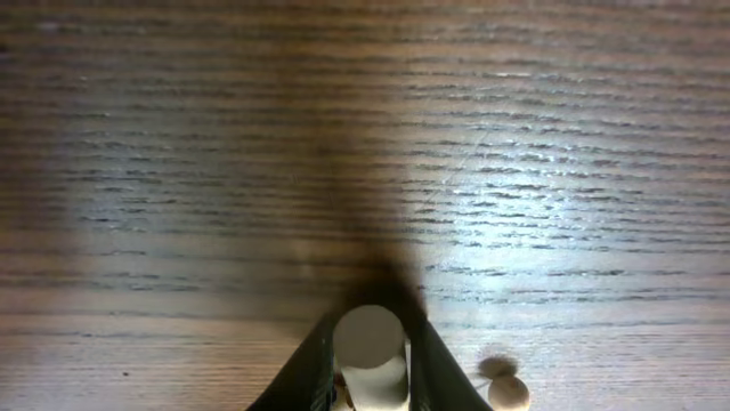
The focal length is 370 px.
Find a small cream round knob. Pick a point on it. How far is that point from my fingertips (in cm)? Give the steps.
Where the fingertips would meet: at (360, 340), depth ≈ 9.5 cm
Small cream round knob: at (508, 394), depth ≈ 10.8 cm
Ahead = object depth − fingertip depth = 10.8 − 9.5 = 1.3 cm
Right of the fingertips ≈ 4.3 cm
Down from the fingertips ≈ 2.1 cm
Straight-line distance = √(ahead² + right² + down²) = √(1.3² + 4.3² + 2.1²) = 5.0 cm
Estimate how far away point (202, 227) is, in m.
0.07
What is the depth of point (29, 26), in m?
0.05
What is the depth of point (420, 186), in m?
0.07
